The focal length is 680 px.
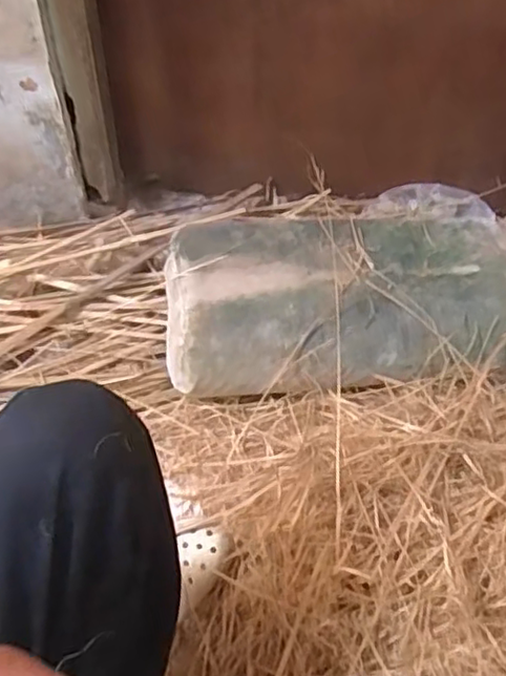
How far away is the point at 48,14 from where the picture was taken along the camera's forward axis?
1006 mm

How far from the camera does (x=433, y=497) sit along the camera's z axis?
89.4cm

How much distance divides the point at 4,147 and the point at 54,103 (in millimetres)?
137

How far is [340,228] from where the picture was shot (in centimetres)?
117.0

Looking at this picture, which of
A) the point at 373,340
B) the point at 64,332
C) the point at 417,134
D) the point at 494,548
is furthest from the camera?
the point at 417,134

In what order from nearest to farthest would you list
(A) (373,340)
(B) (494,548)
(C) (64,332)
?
(B) (494,548)
(A) (373,340)
(C) (64,332)

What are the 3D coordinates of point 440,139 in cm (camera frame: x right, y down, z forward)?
(34.6, -36.7, 124.0)

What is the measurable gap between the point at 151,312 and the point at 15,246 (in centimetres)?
31.5

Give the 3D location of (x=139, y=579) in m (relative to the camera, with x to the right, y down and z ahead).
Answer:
(-0.094, 0.200, 0.565)

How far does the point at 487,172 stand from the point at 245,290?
56.9cm

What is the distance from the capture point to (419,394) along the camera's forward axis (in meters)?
0.988

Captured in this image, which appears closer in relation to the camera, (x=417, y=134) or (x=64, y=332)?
(x=64, y=332)

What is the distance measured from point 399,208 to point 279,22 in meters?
0.409

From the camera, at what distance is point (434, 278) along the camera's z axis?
1.093 metres

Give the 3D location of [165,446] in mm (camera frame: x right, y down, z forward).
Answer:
(-127, 158, 994)

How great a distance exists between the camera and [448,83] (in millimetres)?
1160

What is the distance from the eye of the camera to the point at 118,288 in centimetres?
118.0

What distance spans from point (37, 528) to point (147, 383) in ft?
1.968

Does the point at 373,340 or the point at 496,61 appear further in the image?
the point at 496,61

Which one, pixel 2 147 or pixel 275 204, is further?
pixel 275 204

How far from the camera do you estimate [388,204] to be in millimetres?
1310

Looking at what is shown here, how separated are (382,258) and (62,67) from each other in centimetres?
59.0

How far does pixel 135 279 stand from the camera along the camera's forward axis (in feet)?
3.895
